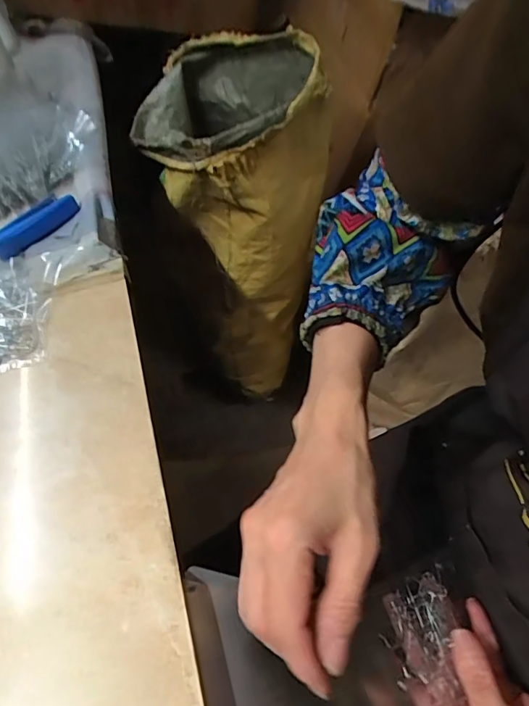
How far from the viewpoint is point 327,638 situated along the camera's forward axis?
0.239m

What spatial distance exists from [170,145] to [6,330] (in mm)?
444

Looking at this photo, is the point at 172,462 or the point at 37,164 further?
the point at 172,462

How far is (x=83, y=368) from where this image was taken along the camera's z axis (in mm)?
387

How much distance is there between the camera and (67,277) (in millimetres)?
458

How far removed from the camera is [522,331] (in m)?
0.287

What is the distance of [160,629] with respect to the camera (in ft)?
0.833

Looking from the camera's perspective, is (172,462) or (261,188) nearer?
(261,188)

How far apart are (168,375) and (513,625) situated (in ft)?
2.919

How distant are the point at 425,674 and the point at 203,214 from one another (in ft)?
2.326

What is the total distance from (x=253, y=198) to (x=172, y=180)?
141 millimetres

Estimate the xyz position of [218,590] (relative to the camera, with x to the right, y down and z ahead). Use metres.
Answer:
(-0.027, 0.140, 0.286)

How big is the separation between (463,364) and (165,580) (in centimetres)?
84.5

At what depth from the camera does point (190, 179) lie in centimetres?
76.1

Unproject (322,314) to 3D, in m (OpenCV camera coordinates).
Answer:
(0.041, -0.027, 0.343)

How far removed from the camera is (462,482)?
39.2 cm

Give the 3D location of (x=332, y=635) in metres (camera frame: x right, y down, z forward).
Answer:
(0.034, 0.139, 0.240)

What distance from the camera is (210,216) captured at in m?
0.836

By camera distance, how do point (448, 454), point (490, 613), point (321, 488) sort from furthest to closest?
point (448, 454), point (490, 613), point (321, 488)

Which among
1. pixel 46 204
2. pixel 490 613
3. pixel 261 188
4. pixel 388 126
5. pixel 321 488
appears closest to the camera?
pixel 321 488

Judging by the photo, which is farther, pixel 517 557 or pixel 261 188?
pixel 261 188

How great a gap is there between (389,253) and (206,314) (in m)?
0.728

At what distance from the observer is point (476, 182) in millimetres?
276
